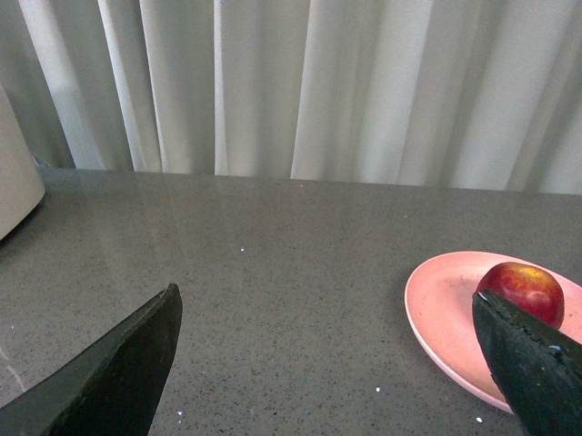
Lining my fingers up with the apple at [526, 285] takes a sideways move of 0.224 metres to the right.
The fingertips would draw level with the apple at [526, 285] after a forward move of 0.199 metres.
